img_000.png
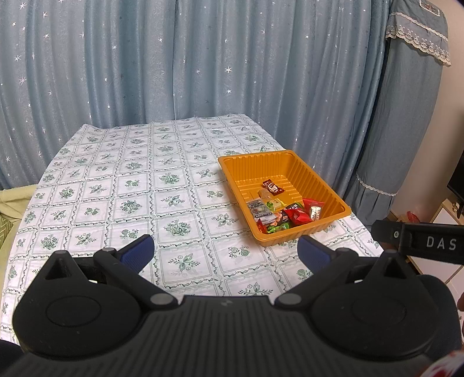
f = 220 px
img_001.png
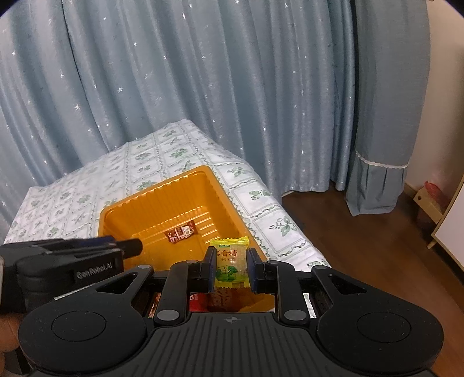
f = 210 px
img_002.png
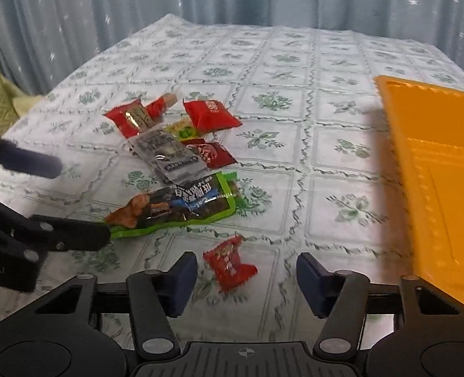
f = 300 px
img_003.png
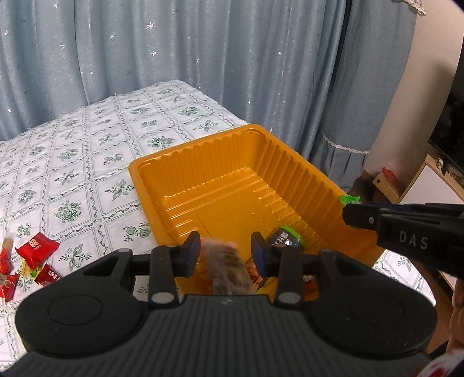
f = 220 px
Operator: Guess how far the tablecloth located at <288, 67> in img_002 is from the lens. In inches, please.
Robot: 19
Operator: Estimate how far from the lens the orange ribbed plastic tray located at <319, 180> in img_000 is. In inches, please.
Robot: 19
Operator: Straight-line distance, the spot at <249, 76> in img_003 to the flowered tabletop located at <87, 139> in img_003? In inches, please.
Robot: 27
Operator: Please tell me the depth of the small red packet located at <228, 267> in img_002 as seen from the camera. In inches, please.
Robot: 8
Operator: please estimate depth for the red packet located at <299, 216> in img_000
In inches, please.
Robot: 16
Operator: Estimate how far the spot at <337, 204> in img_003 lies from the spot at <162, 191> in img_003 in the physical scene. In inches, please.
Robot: 9
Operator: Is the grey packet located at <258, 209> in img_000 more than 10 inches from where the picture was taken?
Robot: Yes.
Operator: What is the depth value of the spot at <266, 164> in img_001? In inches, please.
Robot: 42
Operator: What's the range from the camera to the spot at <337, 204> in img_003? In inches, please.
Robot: 10
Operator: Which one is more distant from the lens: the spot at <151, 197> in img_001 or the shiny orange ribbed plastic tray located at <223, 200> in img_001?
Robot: spot at <151, 197> in img_001
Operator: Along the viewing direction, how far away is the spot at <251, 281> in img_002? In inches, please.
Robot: 8
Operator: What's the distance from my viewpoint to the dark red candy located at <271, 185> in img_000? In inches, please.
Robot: 22
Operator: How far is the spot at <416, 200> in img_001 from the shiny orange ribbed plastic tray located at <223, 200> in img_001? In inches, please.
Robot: 48
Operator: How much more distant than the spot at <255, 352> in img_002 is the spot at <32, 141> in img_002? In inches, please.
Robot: 13
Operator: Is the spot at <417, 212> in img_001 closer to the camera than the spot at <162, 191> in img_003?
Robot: No.
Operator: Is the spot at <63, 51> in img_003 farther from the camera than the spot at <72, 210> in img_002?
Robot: Yes.
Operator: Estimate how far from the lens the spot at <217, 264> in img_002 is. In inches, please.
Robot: 8
